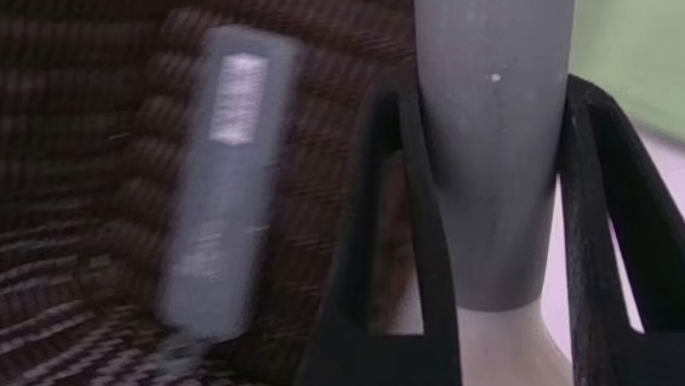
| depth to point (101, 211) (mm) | 377 |
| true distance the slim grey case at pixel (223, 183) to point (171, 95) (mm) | 59 |
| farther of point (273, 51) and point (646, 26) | point (273, 51) |
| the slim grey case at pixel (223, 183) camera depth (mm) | 326 |
